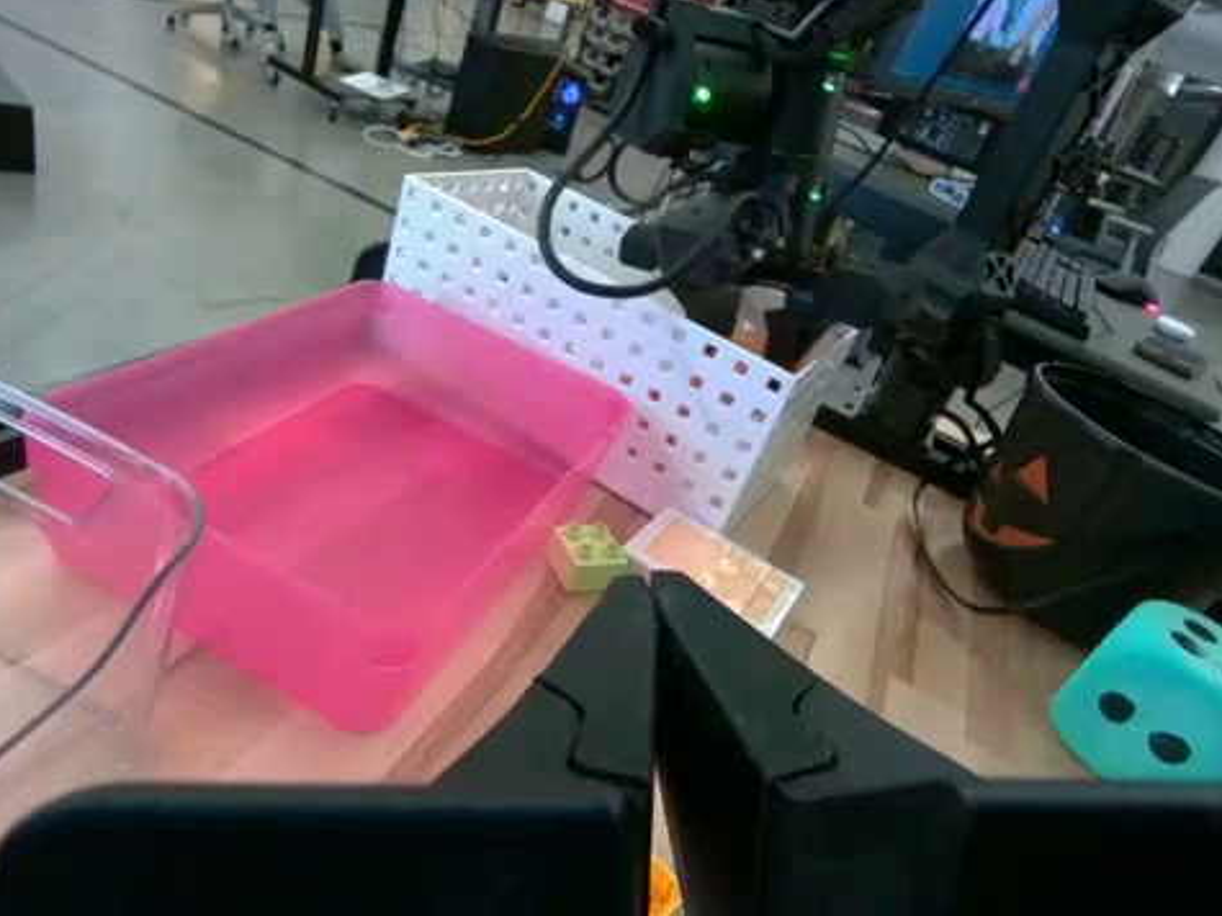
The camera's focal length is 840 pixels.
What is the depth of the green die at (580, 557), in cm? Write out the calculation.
Physical size ≈ 3.6 cm
Opposite edges: (557, 572), (614, 538)
Size in the image = sqrt((614 - 557)^2 + (572 - 538)^2) = 66 px
Depth = focal length * physical size / size in the image = 840 * 3.6 / 66 = 45.8 cm
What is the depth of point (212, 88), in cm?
431.6
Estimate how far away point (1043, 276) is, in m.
1.172
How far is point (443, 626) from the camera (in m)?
0.310
